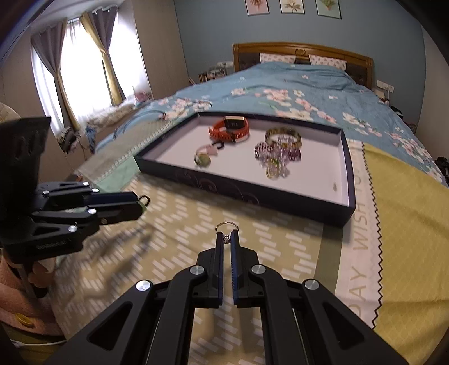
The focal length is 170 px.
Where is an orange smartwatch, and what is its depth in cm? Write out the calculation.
Position in the image: (234, 133)
Endpoints: (208, 129), (249, 129)
Apparent size = 249 - 208 = 41 px
Physical size ≈ 7.1 cm
Depth = focal length · physical size / apparent size = 170 · 7.1 / 41 = 29.4 cm
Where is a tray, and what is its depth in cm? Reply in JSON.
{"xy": [317, 190], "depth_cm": 18.4}
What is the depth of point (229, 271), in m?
0.135
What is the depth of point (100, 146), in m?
0.814
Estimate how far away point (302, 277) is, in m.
0.121
